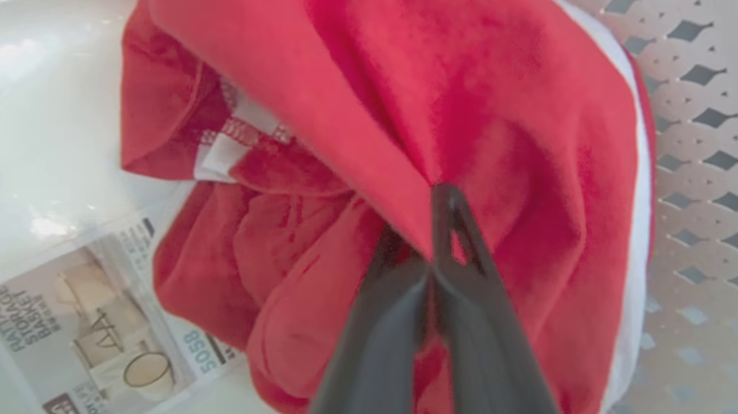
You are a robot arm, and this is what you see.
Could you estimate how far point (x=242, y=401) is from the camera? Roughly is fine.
0.19 meters or so.
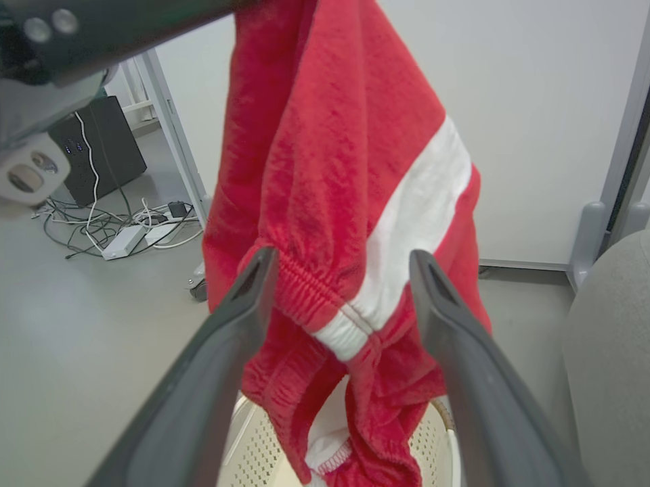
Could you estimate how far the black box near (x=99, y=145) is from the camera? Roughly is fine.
1.80 meters or so.
